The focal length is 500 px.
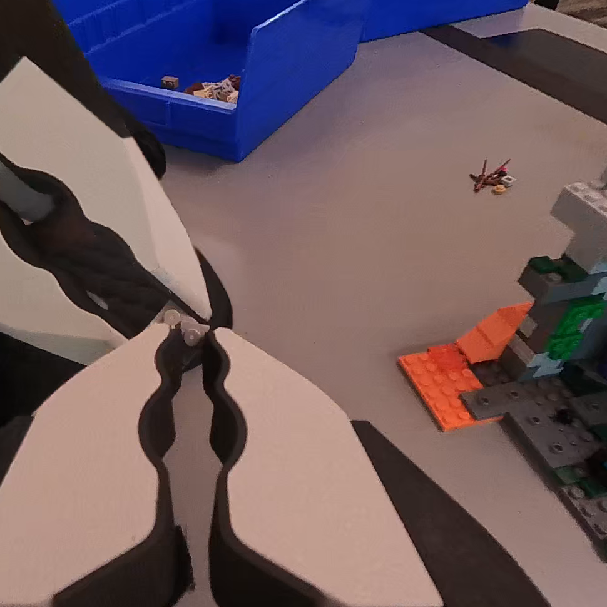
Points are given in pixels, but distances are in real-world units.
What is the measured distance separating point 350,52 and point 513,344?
0.437 metres

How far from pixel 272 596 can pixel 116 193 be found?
0.374 feet

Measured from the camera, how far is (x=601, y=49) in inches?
27.42

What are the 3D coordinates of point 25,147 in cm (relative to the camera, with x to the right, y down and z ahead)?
(-8.1, -4.5, 13.9)

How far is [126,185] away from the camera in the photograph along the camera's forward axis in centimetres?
14.0

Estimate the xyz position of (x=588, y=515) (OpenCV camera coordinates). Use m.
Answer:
(0.115, 0.091, 0.234)

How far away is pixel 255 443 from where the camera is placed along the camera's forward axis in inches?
3.42

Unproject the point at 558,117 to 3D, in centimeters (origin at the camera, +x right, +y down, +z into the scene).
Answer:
(21.9, -16.4, 55.1)

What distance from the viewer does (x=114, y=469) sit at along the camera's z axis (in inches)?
2.98

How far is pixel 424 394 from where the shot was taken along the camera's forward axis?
27.5cm

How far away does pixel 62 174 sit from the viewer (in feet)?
0.454

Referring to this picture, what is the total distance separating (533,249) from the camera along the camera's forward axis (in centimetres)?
38.7

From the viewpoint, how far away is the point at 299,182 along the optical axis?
434mm

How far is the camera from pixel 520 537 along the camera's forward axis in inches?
8.91
